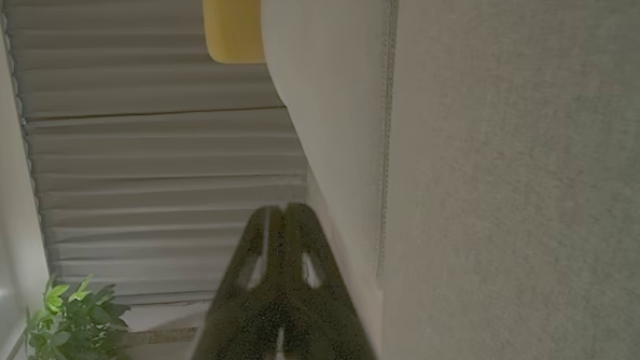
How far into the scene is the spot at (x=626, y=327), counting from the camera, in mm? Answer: 163 mm.
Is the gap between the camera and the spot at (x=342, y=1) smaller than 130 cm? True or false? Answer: True.
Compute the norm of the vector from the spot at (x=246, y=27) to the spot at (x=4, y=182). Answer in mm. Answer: 2093 mm.
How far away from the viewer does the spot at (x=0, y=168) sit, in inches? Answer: 136.2 in.
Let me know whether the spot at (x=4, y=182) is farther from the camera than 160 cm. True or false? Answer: True.
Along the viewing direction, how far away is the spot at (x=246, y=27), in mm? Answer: 2763 mm.
